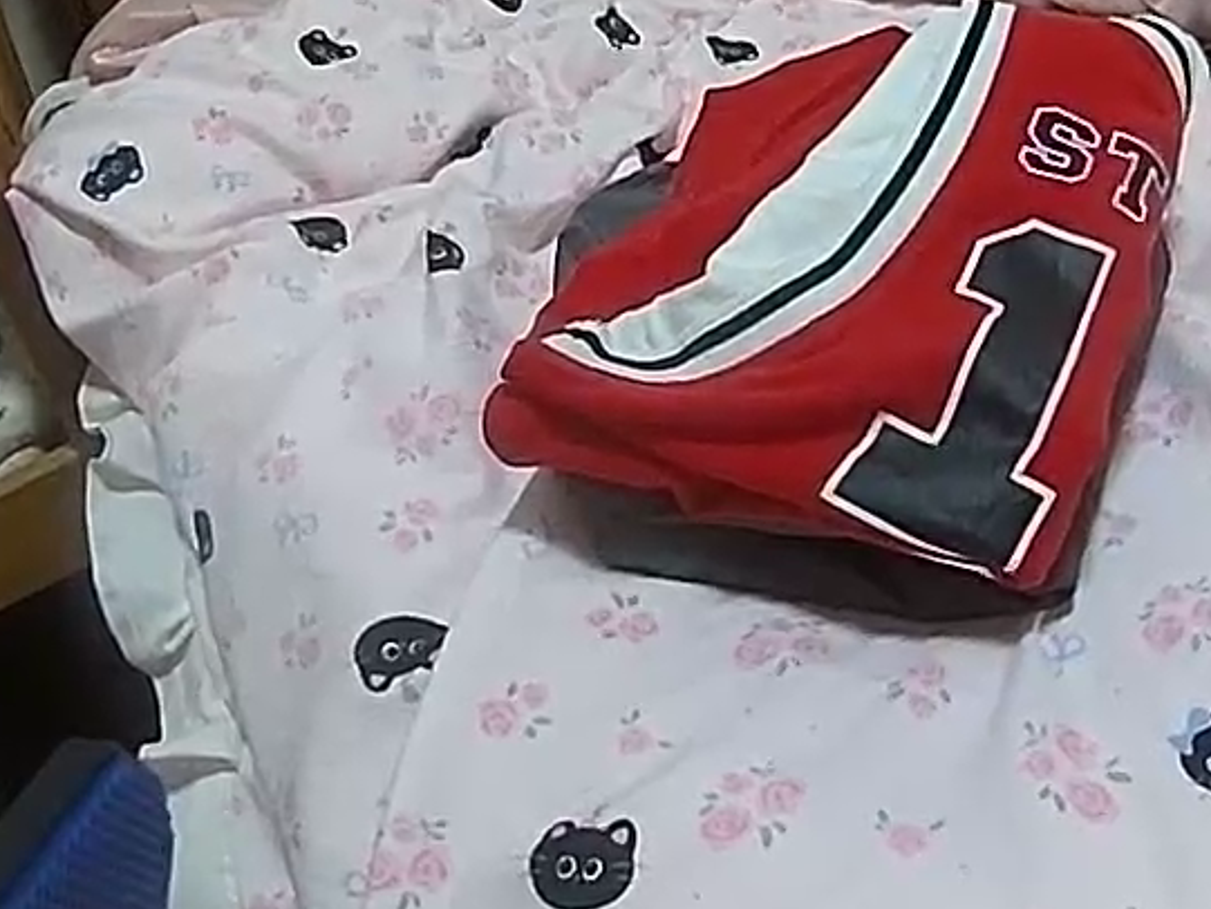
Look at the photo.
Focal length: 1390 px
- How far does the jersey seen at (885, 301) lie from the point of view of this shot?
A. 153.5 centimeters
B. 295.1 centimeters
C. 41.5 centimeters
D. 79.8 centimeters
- C
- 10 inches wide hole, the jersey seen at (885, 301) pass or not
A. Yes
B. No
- A
